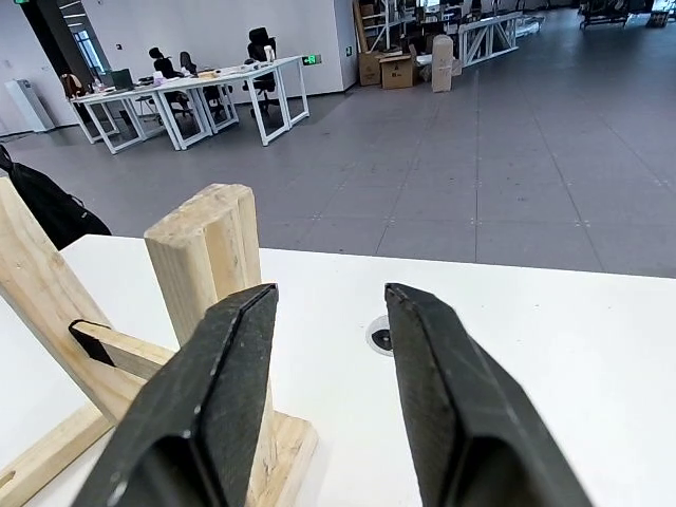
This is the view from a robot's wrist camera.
I want to know how far the spot at 240,308 is from the camera. Tell me briefly.
7.6 centimetres.
Compare the spot at 250,213 with the spot at 447,341: which one is closer to the camera? Tell me briefly.
Closer: the spot at 447,341
Straight-line distance, the spot at 250,213 to the spot at 240,308? Tell me briefly.
Somewhere around 6.2 centimetres.
Distance of the spot at 238,330 from the lens? Tell me briefly.
Somewhere near 7.0 centimetres.
